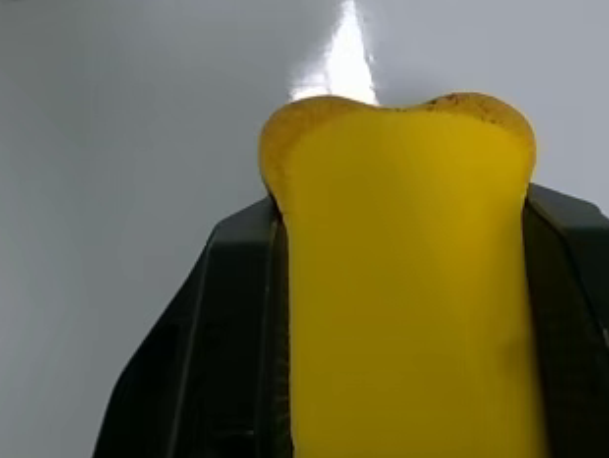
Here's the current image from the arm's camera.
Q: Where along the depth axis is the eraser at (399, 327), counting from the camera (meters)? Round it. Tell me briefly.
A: The depth of the eraser at (399, 327) is 0.08m.
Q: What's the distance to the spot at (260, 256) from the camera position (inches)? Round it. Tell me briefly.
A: Relative to the camera, the spot at (260, 256) sits at a depth of 3in.
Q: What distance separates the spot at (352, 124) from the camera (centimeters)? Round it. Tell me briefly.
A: The spot at (352, 124) is at a depth of 9cm.
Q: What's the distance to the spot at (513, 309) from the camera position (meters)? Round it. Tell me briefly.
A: The range from the camera to the spot at (513, 309) is 0.08m.
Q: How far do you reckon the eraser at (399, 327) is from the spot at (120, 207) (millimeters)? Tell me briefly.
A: The eraser at (399, 327) and the spot at (120, 207) are 45mm apart.
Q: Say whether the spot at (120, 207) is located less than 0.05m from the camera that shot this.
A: No
